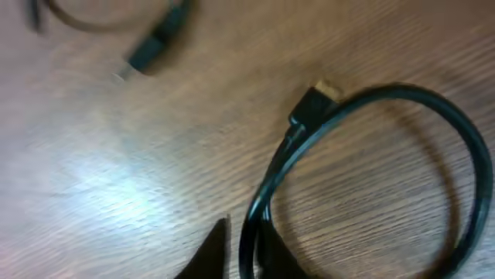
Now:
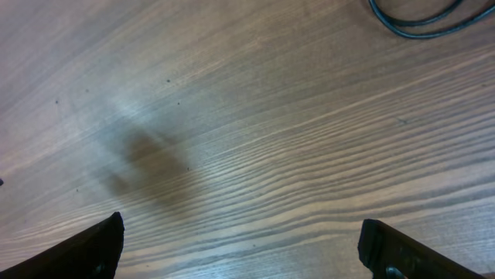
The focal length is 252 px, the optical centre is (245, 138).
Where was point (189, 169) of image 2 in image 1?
out of view
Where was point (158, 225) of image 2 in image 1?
out of view
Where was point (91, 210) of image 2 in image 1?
out of view
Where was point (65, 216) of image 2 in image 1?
out of view
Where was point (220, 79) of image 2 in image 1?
out of view
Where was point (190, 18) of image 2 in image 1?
out of view
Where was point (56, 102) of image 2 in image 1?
out of view
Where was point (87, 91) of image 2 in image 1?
out of view
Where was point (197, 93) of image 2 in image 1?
out of view
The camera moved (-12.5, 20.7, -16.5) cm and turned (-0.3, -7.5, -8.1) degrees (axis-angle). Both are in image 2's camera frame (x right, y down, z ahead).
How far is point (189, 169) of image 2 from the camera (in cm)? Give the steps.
Match in image 1: out of view, so can't triangulate
Depth by eye ~ 38.3 cm
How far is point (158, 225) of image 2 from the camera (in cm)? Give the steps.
Match in image 1: out of view, so can't triangulate
Depth by eye ~ 39.9 cm
